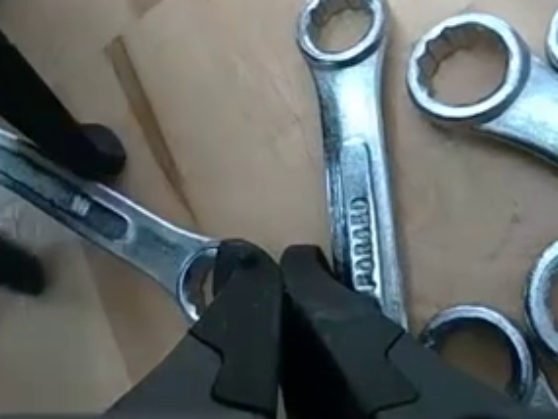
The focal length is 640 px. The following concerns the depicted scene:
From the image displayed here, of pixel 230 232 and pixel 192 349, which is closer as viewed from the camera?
pixel 192 349

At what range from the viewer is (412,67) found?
108mm

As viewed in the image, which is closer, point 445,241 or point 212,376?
point 212,376

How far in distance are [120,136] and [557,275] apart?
0.085m

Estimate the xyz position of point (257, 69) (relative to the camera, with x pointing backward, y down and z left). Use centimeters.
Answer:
(-12.2, -2.7, 0.4)

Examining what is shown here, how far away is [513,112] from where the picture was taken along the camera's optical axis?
102mm

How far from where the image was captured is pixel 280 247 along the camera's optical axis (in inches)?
4.54

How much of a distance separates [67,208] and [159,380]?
7.3cm

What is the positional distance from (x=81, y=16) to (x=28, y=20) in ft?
0.052

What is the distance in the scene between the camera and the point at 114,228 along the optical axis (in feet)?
0.408

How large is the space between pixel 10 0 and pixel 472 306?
12.5 centimetres

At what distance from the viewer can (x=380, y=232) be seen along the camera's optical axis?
10.6 cm

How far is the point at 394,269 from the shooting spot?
105 millimetres

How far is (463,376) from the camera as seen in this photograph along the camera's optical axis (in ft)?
0.221

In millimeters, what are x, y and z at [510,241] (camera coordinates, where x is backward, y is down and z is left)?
(-102, 5, -36)

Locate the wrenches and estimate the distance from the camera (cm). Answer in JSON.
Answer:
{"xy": [349, 188], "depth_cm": 10.8}

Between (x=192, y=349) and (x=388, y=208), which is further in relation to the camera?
(x=388, y=208)

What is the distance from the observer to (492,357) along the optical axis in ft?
0.331
